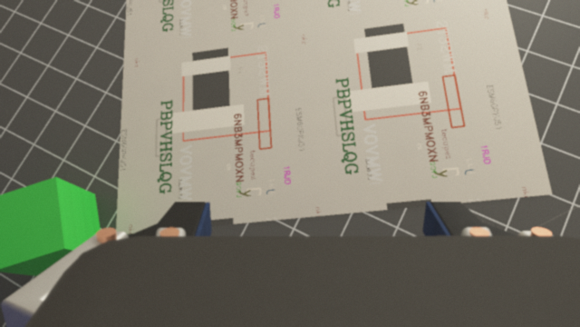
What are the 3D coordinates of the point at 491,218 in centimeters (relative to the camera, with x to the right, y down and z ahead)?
(13.0, 3.5, 31.2)

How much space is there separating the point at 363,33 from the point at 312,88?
59 millimetres

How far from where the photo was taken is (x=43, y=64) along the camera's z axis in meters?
0.401

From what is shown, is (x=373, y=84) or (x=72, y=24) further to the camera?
(x=72, y=24)

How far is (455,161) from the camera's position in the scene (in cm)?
32.6

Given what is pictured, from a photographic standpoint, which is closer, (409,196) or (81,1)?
(409,196)

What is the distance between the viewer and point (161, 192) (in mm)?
352

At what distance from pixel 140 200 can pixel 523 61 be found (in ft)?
0.953

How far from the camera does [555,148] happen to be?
12.57 inches

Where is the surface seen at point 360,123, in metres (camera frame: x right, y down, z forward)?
(0.050, -0.028, 0.344)

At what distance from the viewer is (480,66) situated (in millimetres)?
343

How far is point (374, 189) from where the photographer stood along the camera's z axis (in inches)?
12.95

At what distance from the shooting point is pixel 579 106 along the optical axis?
0.325 meters

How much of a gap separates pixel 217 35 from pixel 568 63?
0.844 feet

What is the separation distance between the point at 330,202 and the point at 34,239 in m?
0.190

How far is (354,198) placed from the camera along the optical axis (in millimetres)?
329

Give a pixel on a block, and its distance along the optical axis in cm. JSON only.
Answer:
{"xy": [43, 224], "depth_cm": 30.5}

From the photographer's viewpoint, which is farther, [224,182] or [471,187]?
[224,182]
